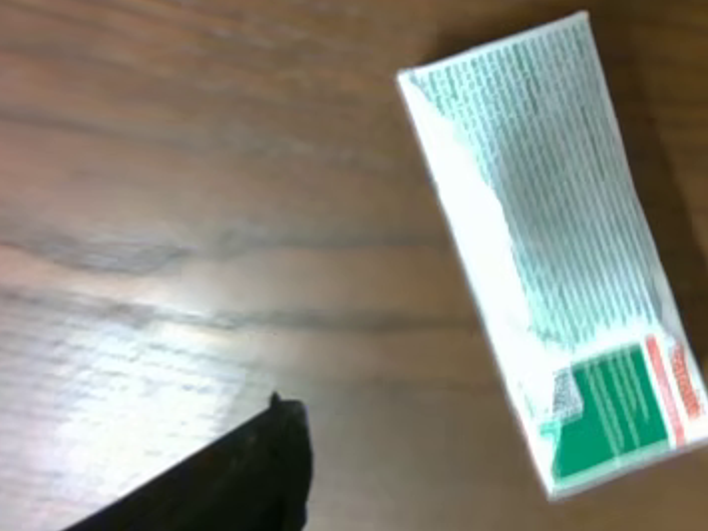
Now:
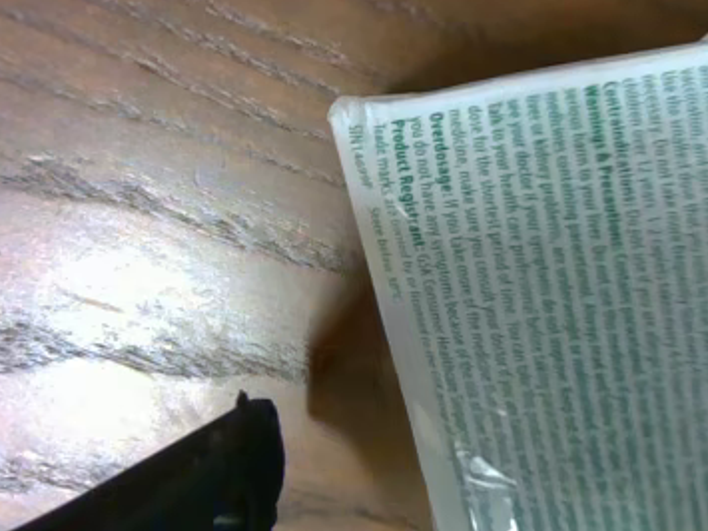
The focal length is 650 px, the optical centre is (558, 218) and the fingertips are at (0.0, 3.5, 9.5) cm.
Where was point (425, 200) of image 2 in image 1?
[448, 105]
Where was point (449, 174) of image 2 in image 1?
[457, 92]
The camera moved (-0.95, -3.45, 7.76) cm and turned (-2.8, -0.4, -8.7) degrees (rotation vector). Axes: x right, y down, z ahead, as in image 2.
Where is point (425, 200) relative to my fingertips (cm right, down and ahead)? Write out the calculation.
Same point in image 1: (448, 105)
Lens distortion: small
With the camera's turn undone = (448, 105) rotated by (2.8, 0.4, 8.7) degrees = (472, 57)
Shift in y = 57 - 200 = -143 px
Pixels from centre = 57 - 218 = -161 px
Depth = (focal length × move down - pixels from centre × move ahead) / shift = (650 × (-3.45) - (-161) × 7.76) / (-143) = (-2242.5 - (-1249.36)) / (-143) = -993.14 / (-143) = 6.9 cm
Right of the camera = (x - centre x) × depth / focal length = (425 - 558) × 6.9 / 650 = -1.4 cm
Down from the camera = (y - centre y) × depth / focal length = (200 - 218) × 6.9 / 650 = -0.2 cm
From the fingertips = (right, down, depth) - fingertips = (-1.4, -0.2, 6.9) - (0.0, 3.5, 9.5) = (-1.4, -3.7, -2.6) cm
Between the fingers? no
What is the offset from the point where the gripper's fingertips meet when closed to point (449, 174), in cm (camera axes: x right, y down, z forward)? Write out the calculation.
Same point in image 1: (457, 92)
Lens distortion: small
With the camera's turn undone = (457, 92) rotated by (2.8, 0.4, 8.7) degrees = (483, 45)
Shift in y = 45 - 174 = -129 px
Pixels from centre = 45 - 218 = -173 px
Depth = (focal length × move down - pixels from centre × move ahead) / shift = (650 × (-3.45) - (-173) × 7.76) / (-129) = (-2242.5 - (-1342.48)) / (-129) = -900.02 / (-129) = 7.0 cm
Right of the camera = (x - centre x) × depth / focal length = (449 - 558) × 7.0 / 650 = -1.2 cm
Down from the camera = (y - centre y) × depth / focal length = (174 - 218) × 7.0 / 650 = -0.5 cm
From the fingertips = (right, down, depth) - fingertips = (-1.2, -0.5, 7.0) - (0.0, 3.5, 9.5) = (-1.2, -4.0, -2.5) cm
Between the fingers? no
